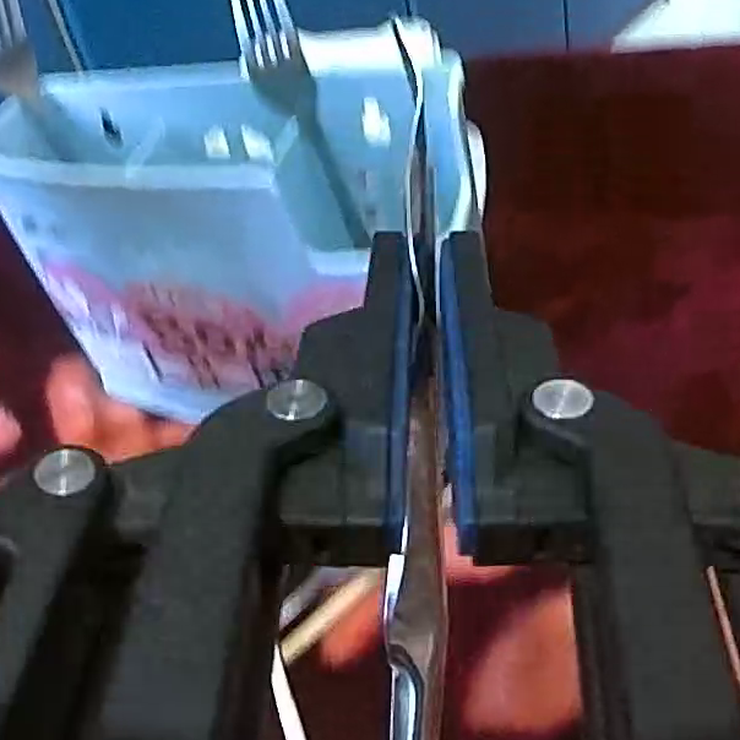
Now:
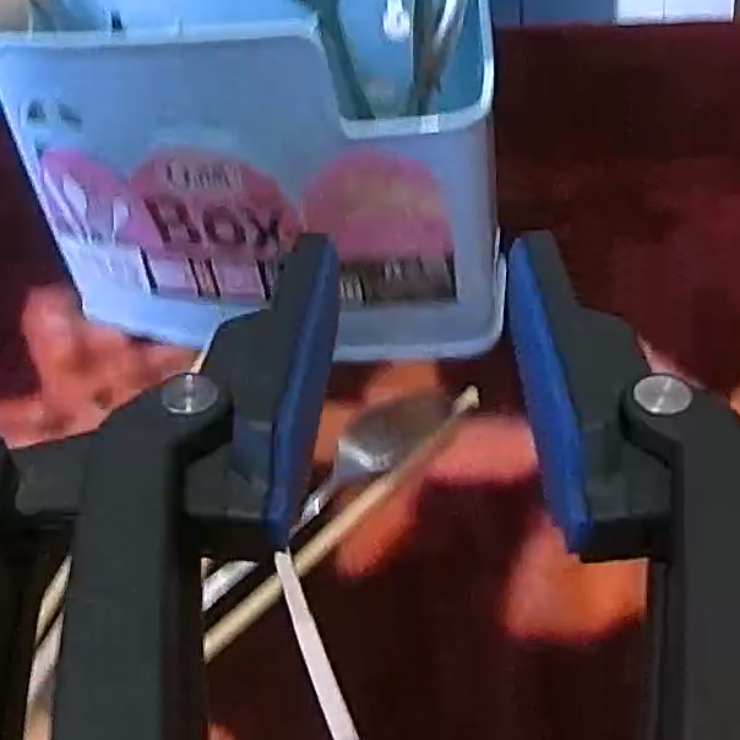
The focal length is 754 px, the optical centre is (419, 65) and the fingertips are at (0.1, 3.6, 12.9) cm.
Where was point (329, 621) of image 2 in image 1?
[309, 704]
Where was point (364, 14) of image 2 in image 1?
[343, 117]
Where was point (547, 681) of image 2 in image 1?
out of view
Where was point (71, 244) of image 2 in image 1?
[81, 332]
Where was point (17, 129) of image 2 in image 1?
[17, 233]
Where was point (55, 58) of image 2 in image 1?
[38, 188]
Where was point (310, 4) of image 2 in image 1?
[287, 109]
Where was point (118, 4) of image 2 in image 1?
[106, 106]
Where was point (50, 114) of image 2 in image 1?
[43, 229]
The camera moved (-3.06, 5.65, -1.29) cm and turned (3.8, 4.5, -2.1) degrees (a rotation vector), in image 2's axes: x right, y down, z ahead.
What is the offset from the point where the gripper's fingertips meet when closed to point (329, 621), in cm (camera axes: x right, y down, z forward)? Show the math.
In image 1: (309, 704)
Lens distortion: too large to triangulate
Depth ≈ 17.5 cm
Right of the camera ≈ -2.6 cm
Down from the camera ≈ 16.2 cm
Offset = (right, down, depth) − fingertips = (-2.6, 16.2, 17.5) − (0.1, 3.6, 12.9) = (-2.7, 12.6, 4.6) cm
Between the fingers? no
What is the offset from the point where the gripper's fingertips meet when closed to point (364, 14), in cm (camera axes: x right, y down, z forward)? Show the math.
In image 1: (343, 117)
Lens distortion: small
With the camera's turn undone = (343, 117) rotated by (-3.8, -4.5, 2.1) degrees = (279, 164)
Disparity in y = 164 − 14 = 150 px
Pixels from centre = 164 − 65 = 99 px
Depth = (focal length × move down − pixels from centre × move ahead) / disparity = (754 × 5.65 − 99 × (-1.29)) / 150 = (4260.1 − (-127.71)) / 150 = 4387.81 / 150 = 29.3 cm
Right of the camera = (x − centre x) × depth / focal length = (364 − 419) × 29.3 / 754 = -2.1 cm
Down from the camera = (y − centre y) × depth / focal length = (14 − 65) × 29.3 / 754 = -2.0 cm
Offset = (right, down, depth) − fingertips = (-2.1, -2.0, 29.3) − (0.1, 3.6, 12.9) = (-2.2, -5.6, 16.4) cm
Between the fingers? no
